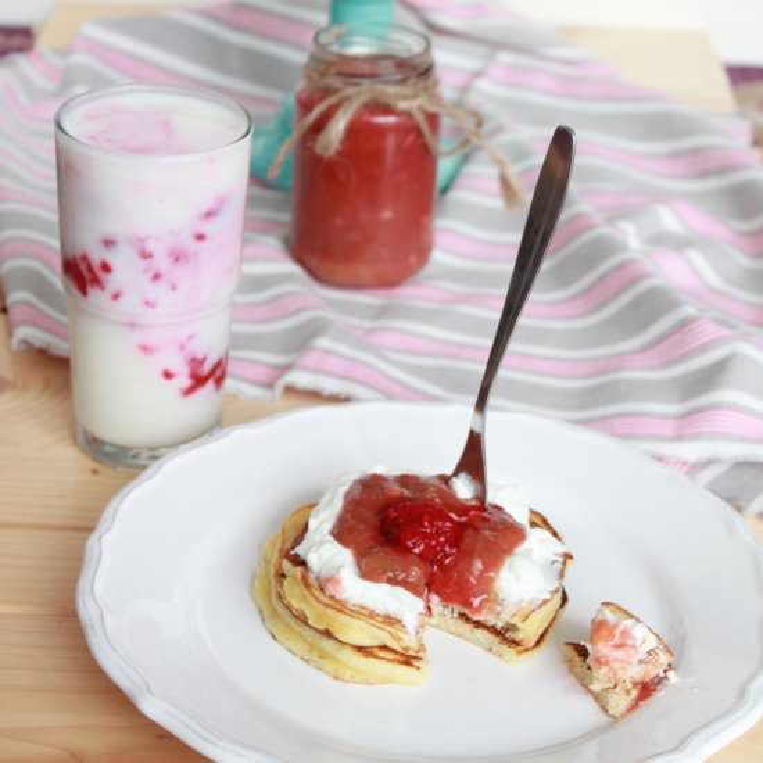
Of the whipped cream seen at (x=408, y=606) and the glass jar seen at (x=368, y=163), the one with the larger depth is the glass jar.
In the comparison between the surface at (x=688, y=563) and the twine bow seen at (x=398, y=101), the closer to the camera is the surface at (x=688, y=563).
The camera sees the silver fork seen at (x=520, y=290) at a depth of 802 mm.
